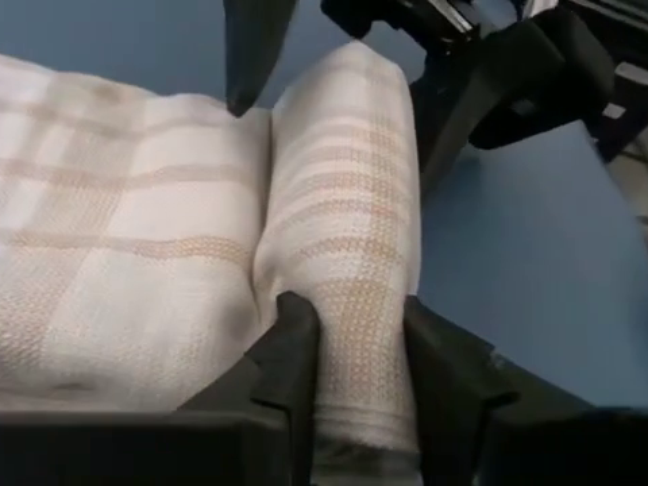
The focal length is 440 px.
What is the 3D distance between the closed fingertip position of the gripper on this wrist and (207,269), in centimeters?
4.7

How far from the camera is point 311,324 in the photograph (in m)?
0.088

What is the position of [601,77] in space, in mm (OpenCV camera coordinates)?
(110, -65, 176)

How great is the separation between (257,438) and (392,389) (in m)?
0.055

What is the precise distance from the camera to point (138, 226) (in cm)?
13.9

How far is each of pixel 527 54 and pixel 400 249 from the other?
10.7 centimetres

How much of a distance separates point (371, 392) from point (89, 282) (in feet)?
0.271

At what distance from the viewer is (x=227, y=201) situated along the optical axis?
14.6cm

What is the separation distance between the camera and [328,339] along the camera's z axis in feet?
0.316

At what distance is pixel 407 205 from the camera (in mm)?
123

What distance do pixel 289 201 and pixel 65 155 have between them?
0.087 meters

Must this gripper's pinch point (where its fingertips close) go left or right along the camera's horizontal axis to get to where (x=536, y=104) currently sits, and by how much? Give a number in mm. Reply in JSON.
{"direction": "right", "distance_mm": 84}

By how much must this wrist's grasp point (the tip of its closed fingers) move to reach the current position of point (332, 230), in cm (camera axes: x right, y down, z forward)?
(-0.4, -2.4, 0.3)

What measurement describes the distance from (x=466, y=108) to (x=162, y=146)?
11.3 cm

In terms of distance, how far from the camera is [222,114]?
176mm

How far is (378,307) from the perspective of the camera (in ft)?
0.324

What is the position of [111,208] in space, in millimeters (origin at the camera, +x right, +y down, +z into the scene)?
(-71, -11, 143)

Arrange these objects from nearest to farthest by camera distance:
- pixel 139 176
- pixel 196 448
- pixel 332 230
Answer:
1. pixel 196 448
2. pixel 332 230
3. pixel 139 176

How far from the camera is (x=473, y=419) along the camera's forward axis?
0.200 ft

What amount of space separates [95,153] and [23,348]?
0.081m

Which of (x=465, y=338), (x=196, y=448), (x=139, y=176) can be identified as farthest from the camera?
(x=139, y=176)

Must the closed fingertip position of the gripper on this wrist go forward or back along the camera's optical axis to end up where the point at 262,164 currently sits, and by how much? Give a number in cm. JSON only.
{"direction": "forward", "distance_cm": 5.4}

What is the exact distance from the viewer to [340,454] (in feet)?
0.289

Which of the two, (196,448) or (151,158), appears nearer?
(196,448)

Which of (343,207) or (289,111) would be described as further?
(289,111)

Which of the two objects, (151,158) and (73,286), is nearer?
(73,286)

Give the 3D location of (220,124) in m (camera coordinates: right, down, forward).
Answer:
(-0.041, -0.046, 0.171)
